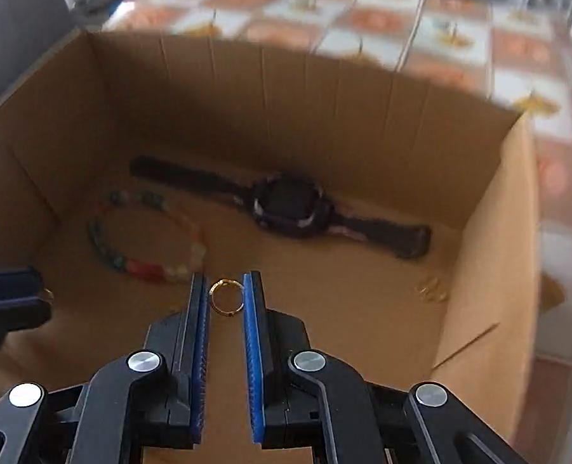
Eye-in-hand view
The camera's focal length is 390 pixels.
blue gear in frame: No.
